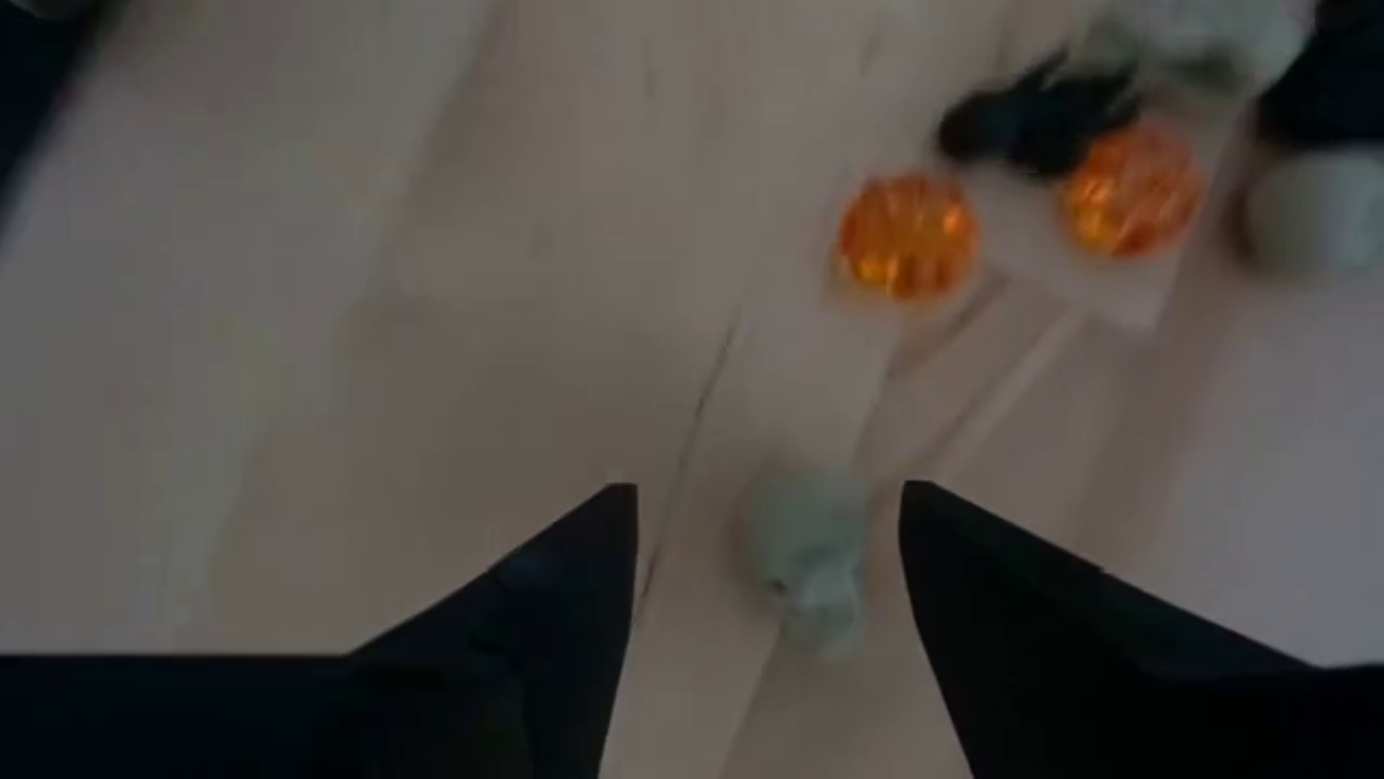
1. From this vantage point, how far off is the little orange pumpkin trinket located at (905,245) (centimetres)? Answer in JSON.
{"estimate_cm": 12.2}
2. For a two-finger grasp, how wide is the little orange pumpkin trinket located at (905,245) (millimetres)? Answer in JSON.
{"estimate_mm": 24}
